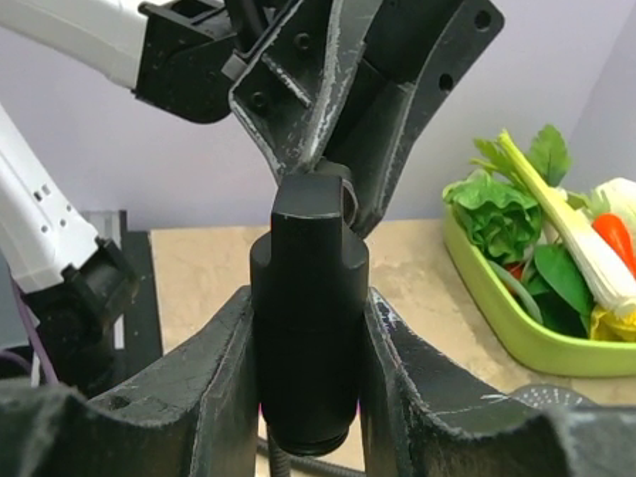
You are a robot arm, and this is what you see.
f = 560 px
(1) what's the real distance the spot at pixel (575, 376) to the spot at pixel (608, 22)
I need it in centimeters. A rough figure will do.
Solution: 54 centimeters
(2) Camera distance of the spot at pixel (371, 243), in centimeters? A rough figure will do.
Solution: 85 centimeters
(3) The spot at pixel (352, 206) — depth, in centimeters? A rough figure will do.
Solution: 18 centimeters
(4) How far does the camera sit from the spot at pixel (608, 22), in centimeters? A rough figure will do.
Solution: 84 centimeters
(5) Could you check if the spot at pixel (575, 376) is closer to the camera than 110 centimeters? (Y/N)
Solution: Y
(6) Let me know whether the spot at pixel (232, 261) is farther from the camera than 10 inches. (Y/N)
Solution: Y
